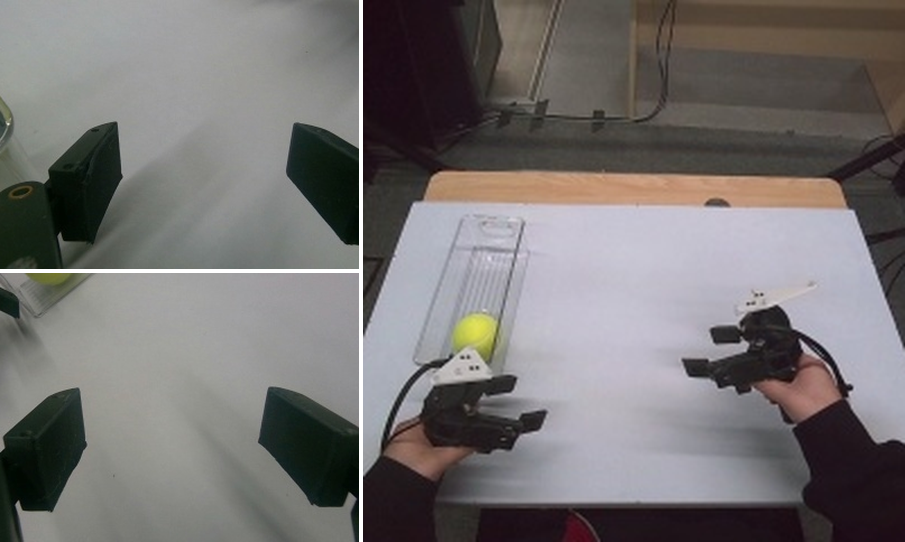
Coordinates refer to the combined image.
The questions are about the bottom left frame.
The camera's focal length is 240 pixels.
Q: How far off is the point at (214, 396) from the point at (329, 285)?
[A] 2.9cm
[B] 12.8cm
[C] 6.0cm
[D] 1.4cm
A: [B]
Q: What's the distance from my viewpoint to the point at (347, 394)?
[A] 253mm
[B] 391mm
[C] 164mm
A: [C]
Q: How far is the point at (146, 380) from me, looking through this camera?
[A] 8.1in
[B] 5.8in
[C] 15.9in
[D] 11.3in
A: [A]
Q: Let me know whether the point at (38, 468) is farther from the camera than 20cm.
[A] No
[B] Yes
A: [A]
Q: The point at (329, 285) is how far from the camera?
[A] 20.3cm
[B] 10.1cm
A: [A]
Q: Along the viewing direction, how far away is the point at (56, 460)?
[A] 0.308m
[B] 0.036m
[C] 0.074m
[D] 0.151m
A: [C]
